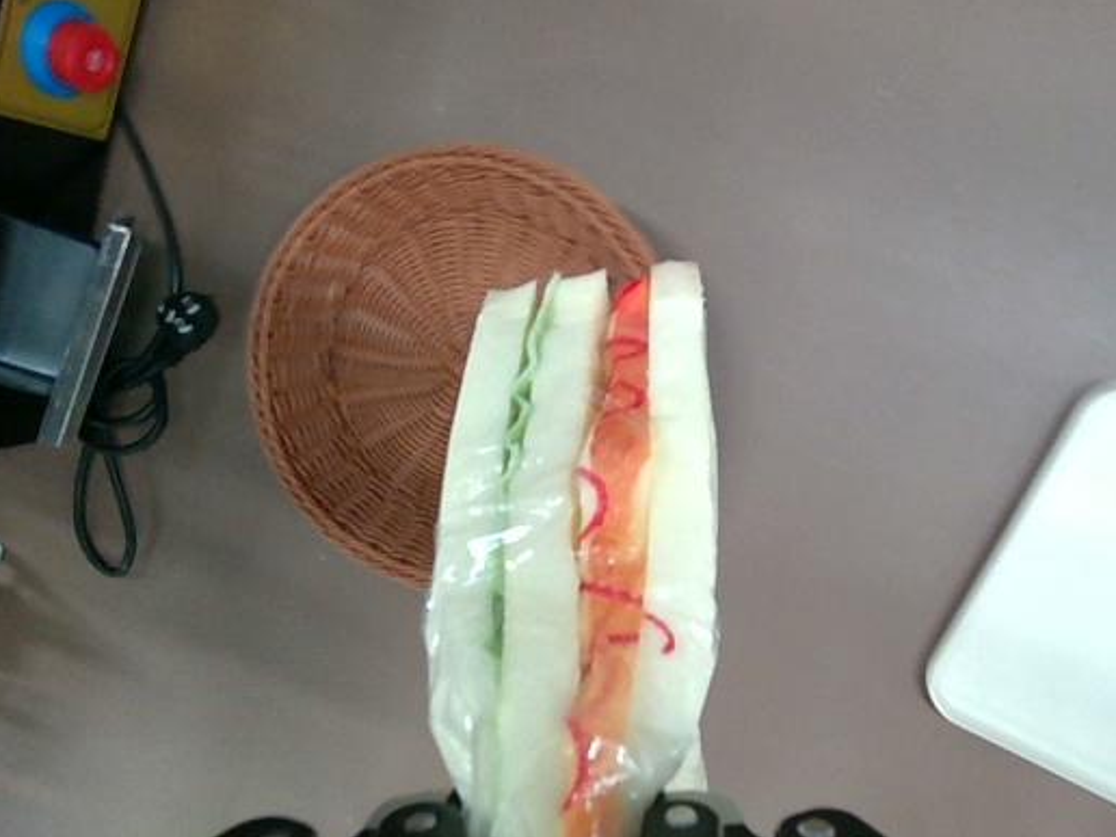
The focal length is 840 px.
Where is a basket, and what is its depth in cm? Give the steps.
Position in the image: (383, 351)
Opposite edges: (294, 496), (533, 157)
Apparent size = √((533 − 294)² + (496 − 157)²) = 415 px
Actual size ≈ 27.7 cm
Distance from the camera = focal length × actual size ÷ apparent size = 840 × 27.7 ÷ 415 = 56.1 cm
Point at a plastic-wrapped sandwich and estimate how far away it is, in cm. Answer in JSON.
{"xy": [572, 600], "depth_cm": 14.0}
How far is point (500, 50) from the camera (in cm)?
56.2
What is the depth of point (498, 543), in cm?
14.8
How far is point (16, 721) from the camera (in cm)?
65.8
